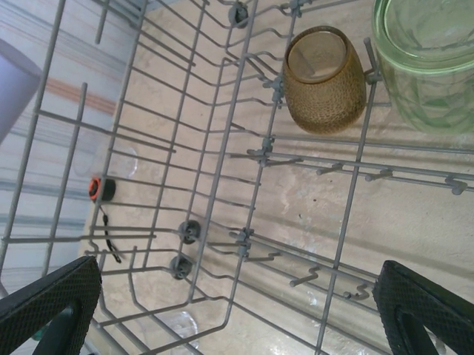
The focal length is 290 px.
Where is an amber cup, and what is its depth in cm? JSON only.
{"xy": [324, 78], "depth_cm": 21.6}
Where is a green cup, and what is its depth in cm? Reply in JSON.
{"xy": [426, 59], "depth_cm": 13.0}
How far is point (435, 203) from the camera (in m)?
0.26
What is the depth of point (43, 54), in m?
0.60
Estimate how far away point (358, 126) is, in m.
0.32
